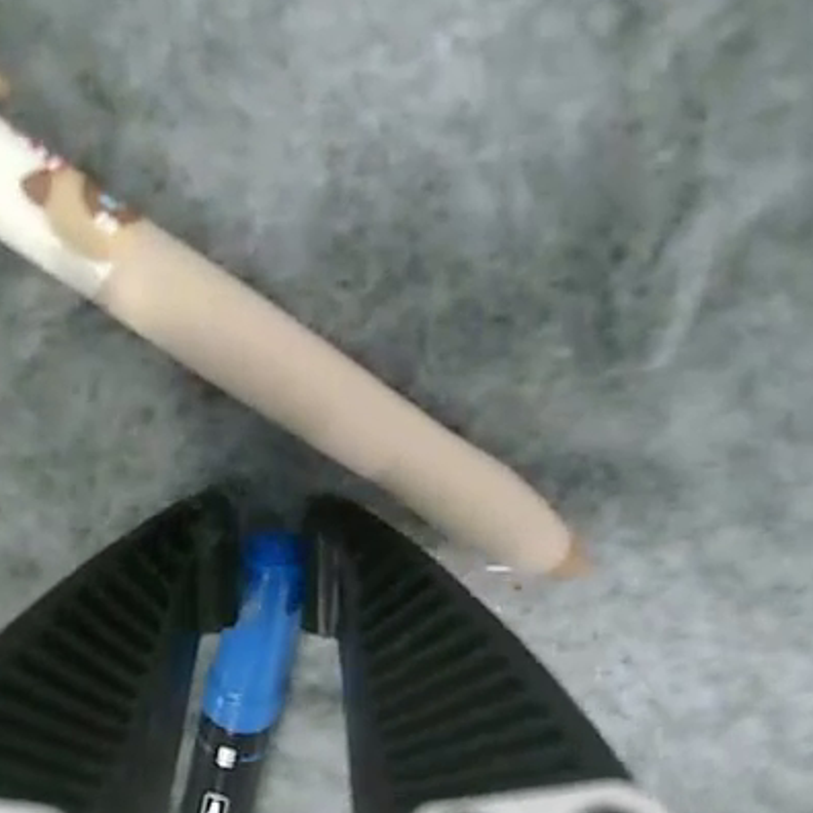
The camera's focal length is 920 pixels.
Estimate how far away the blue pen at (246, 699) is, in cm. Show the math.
Real size ≈ 1.0 cm
Edges: (204, 690), (282, 707)
Size in pixels = √((282 − 204)² + (707 − 690)²) = 80 px
Distance = focal length × real size ÷ size in pixels = 920 × 1.0 ÷ 80 = 11.5 cm
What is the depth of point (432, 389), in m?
0.11
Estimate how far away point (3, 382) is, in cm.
11.2
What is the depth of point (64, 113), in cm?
10.0
